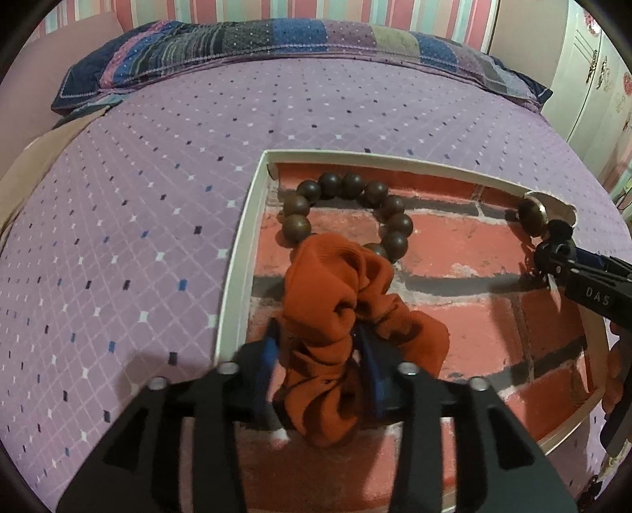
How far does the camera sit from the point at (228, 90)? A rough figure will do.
Looks like 14 in.

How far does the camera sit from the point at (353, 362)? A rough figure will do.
Looks like 4 in.

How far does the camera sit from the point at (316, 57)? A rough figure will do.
Looks like 21 in.

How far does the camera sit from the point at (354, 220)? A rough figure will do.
Looks like 7 in.

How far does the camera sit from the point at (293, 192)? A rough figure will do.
Looks like 8 in.

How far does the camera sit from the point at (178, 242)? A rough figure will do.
Looks like 7 in.

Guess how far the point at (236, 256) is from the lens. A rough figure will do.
Somewhere near 5 in.

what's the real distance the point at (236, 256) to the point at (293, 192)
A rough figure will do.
Just about 4 in.

